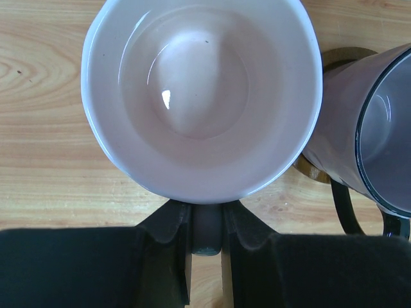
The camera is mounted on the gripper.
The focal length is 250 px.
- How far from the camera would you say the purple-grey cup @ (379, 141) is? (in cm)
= 19.9
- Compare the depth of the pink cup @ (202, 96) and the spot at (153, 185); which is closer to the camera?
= spot at (153, 185)
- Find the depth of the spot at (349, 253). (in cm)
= 3.2
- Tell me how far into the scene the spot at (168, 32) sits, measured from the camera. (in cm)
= 12.0
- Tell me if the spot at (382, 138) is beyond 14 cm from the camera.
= yes
